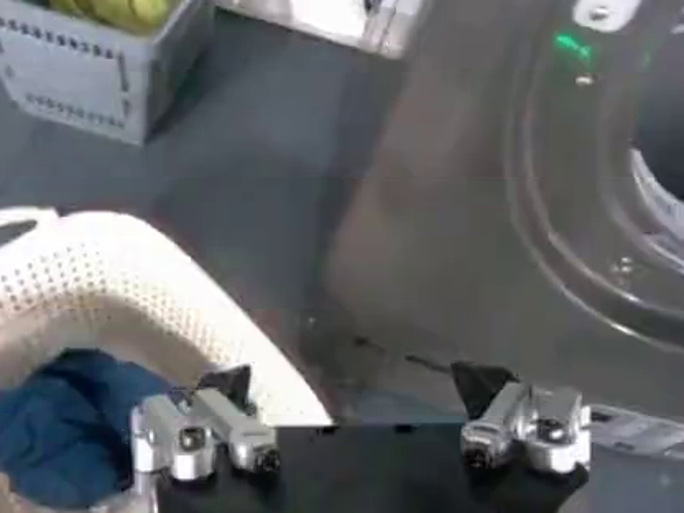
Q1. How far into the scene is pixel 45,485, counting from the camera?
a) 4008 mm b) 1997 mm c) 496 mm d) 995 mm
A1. c) 496 mm

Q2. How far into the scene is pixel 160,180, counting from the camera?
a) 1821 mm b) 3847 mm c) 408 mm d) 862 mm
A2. d) 862 mm

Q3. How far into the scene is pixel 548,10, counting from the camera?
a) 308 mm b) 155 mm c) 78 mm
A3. a) 308 mm

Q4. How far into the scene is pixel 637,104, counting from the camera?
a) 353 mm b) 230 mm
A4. a) 353 mm

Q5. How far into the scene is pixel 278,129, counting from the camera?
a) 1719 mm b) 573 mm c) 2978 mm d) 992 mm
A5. d) 992 mm

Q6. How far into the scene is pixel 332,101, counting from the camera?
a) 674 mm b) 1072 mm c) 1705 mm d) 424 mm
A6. b) 1072 mm

